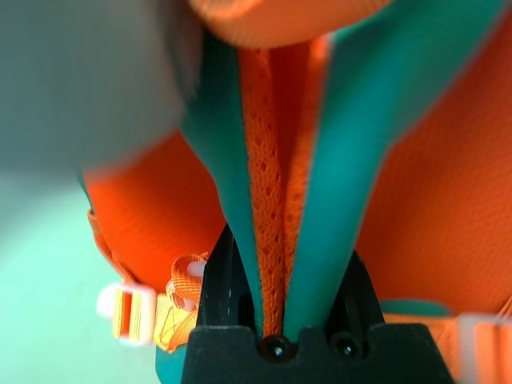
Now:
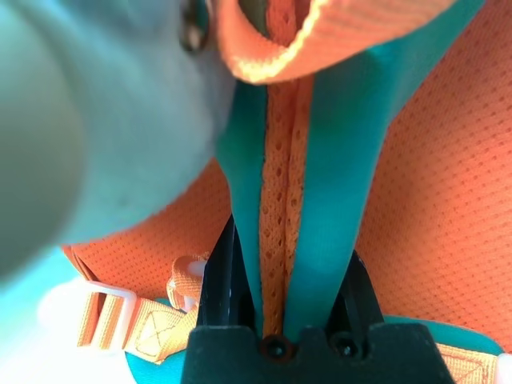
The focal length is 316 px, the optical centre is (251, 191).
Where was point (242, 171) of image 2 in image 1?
moved
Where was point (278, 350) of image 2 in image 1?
on the gripper
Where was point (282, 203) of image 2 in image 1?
moved
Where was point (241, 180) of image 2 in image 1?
moved
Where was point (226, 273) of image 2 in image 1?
on the gripper
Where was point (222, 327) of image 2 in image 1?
on the gripper
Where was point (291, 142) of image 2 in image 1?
moved
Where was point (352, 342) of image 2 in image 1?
on the gripper
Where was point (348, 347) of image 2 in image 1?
on the gripper
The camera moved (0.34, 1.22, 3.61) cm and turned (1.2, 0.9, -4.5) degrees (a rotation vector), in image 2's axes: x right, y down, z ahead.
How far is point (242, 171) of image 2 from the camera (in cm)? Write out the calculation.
Match in image 1: it moved, so can't triangulate
Estimated depth ≈ 6.6 cm
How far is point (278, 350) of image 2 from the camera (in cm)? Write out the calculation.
Match in image 1: it moves with the camera, so can't triangulate
Estimated depth ≈ 6.5 cm
